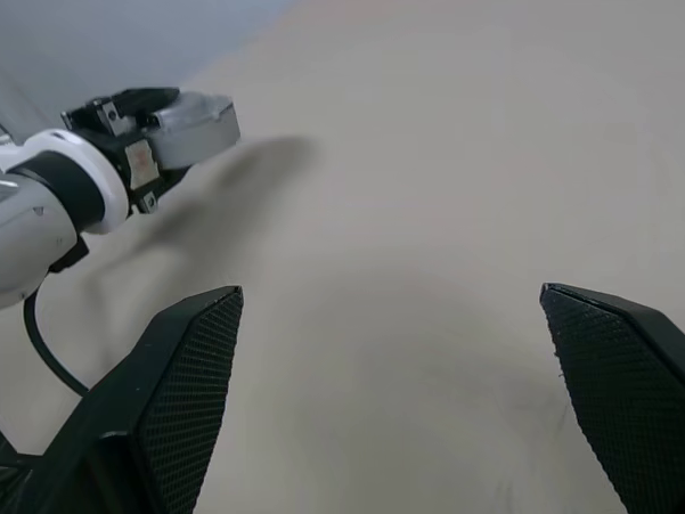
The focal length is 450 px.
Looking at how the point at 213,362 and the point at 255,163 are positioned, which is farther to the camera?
the point at 255,163

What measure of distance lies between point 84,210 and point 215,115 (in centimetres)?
10.9

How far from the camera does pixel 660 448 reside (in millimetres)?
65

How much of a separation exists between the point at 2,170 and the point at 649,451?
1.108ft

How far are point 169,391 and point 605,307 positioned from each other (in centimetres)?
7.4

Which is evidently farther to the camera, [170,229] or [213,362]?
[170,229]

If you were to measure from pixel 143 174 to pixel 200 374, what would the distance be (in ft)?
0.849

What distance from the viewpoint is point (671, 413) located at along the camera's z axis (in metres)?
0.063

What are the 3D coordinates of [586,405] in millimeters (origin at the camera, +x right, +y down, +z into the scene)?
(47, 28, 86)

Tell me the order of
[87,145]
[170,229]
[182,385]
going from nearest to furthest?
[182,385], [87,145], [170,229]

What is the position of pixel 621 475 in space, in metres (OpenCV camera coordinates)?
(0.046, 0.036, 0.075)

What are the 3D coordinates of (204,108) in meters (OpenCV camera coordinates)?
(-0.099, -0.106, 0.320)

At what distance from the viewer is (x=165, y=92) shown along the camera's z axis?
323 mm

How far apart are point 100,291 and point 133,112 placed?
0.149m

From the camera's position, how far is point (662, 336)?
0.070m

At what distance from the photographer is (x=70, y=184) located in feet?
0.858

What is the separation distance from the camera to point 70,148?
0.882 ft

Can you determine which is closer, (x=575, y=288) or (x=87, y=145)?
(x=575, y=288)

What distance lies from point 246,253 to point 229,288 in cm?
22.5

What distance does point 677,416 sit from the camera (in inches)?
2.45

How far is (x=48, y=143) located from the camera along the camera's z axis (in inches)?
10.67

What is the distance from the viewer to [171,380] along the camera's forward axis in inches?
2.58

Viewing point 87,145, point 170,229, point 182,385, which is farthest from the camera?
point 170,229
